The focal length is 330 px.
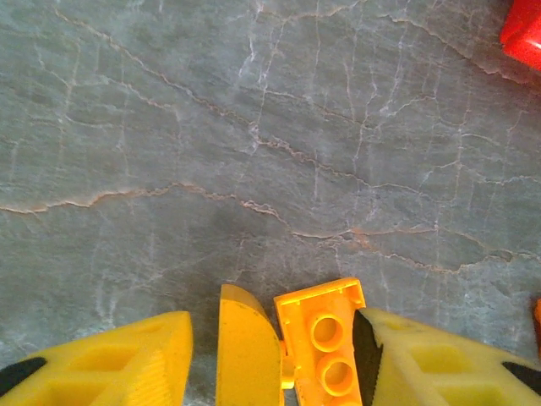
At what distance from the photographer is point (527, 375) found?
0.06 meters

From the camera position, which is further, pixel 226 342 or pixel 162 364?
pixel 226 342

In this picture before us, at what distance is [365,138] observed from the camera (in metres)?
0.14

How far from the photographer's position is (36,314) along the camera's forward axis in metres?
0.12

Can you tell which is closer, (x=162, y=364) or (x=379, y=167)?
(x=162, y=364)

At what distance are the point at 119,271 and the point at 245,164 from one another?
6.3 cm

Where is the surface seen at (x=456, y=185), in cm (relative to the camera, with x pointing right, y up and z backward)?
(8.3, 0.8, -14.4)

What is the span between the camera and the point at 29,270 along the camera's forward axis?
0.12 metres

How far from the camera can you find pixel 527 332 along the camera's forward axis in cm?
14.1

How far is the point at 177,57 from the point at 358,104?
0.08 m

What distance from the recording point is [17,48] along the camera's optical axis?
0.421 ft

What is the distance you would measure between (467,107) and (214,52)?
114mm

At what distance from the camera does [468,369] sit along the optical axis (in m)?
0.06

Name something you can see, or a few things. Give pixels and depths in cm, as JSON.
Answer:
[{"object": "upturned yellow block", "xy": [325, 337], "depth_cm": 12.0}]

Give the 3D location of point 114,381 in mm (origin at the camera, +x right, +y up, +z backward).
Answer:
(-27, -31, -58)

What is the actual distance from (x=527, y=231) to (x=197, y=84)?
6.14 inches

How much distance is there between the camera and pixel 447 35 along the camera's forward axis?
15.0cm

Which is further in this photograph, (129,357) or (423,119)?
(423,119)
